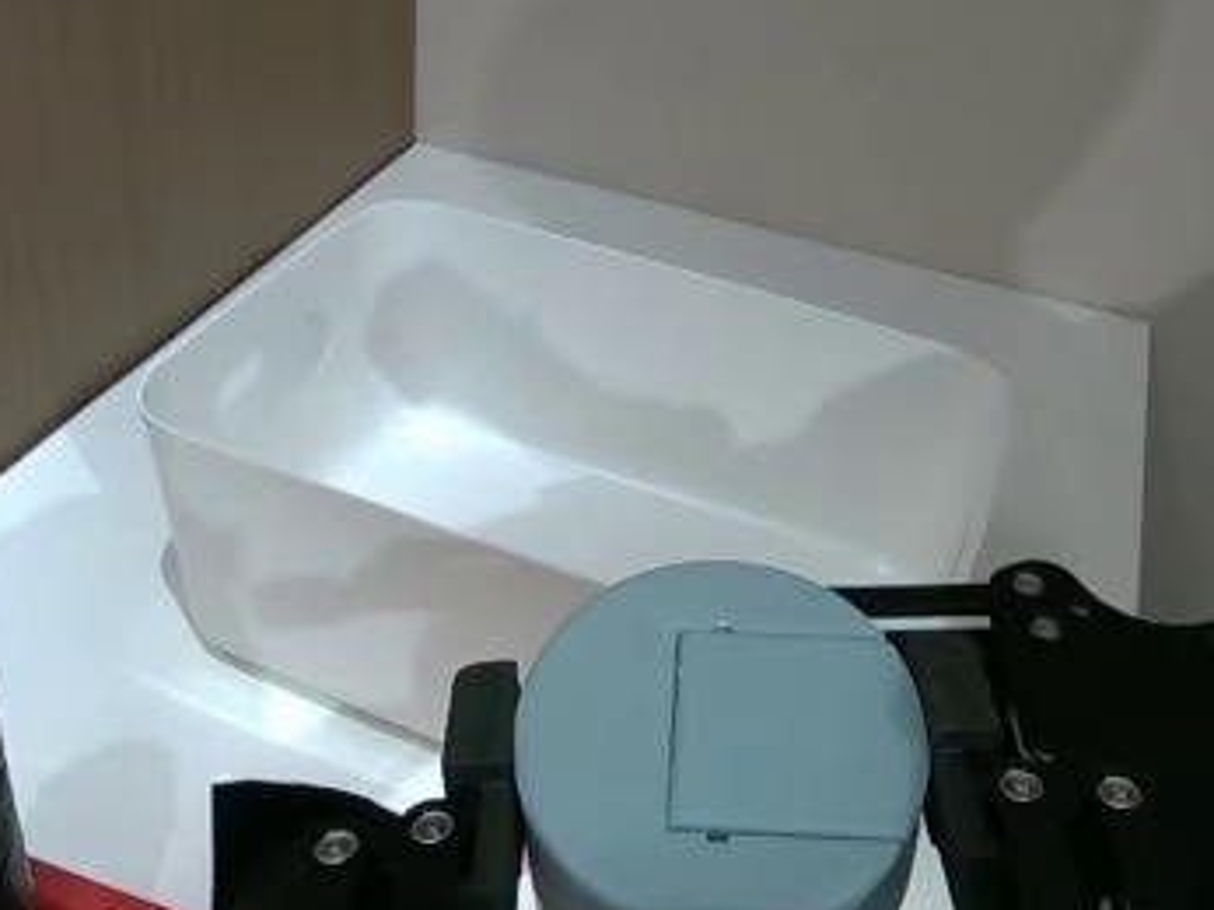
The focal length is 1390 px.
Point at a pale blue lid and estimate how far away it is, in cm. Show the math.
Position in the image: (718, 733)
Opposite edges: (519, 788), (924, 760)
Size in the image = sqrt((924 - 519)^2 + (788 - 760)^2) = 406 px
True size: about 4.9 cm
Distance from the camera = focal length * true size / size in the image = 1390 * 4.9 / 406 = 16.8 cm
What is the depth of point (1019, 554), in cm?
64.3
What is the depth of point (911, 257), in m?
0.867
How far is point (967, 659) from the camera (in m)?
0.176
